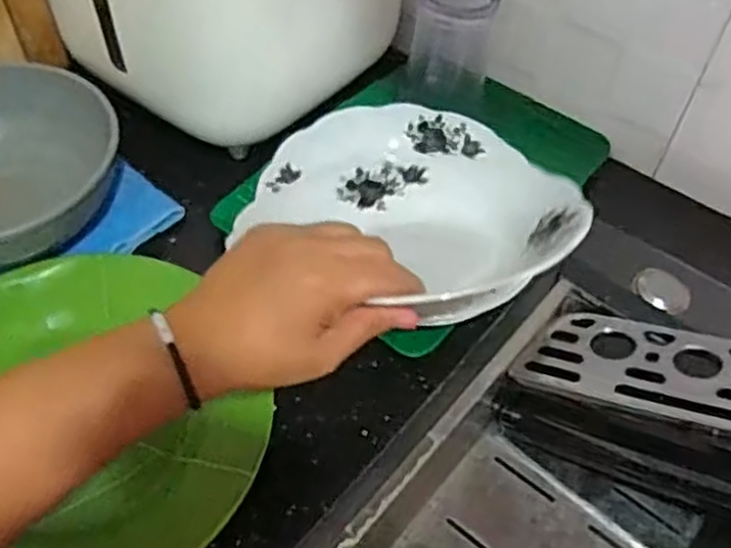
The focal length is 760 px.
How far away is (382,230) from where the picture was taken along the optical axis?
1.687 feet

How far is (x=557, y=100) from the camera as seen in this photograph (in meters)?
0.67

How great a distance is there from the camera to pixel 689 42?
577 millimetres

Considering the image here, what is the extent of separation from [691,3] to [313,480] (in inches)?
17.13

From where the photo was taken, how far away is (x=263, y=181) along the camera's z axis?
0.57 meters

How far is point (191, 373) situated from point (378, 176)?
0.785ft

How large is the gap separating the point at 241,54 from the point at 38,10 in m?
0.19

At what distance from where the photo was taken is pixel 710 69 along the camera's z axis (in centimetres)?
58.1

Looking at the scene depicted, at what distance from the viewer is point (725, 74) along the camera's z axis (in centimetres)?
57.6

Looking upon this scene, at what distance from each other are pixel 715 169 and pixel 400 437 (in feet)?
1.15

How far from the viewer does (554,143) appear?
2.217 ft

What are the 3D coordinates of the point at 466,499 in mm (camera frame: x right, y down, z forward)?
(68, 154, 518)

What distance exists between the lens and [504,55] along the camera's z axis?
0.68 metres

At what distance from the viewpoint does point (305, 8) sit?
60.8 centimetres

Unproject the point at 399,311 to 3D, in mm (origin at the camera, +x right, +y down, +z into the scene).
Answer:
(17, 19, 384)

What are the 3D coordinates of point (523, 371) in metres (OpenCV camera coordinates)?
(0.110, 0.068, 0.532)
